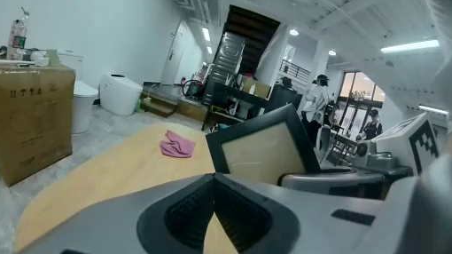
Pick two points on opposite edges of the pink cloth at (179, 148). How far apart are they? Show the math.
Physical size: about 16.0 cm
Endpoints: (162, 140), (192, 154)
Apparent size = sqrt((192 - 162)^2 + (154 - 140)^2) = 33 px
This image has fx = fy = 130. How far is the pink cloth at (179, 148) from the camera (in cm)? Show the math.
Distance = focal length * physical size / apparent size = 130 * 16.0 / 33 = 63.0 cm
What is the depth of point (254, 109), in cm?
291.7
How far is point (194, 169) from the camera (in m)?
0.517
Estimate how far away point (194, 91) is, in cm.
334.9
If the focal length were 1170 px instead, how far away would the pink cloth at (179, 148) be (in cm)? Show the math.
Distance = focal length * physical size / apparent size = 1170 * 16.0 / 33 = 567.3 cm
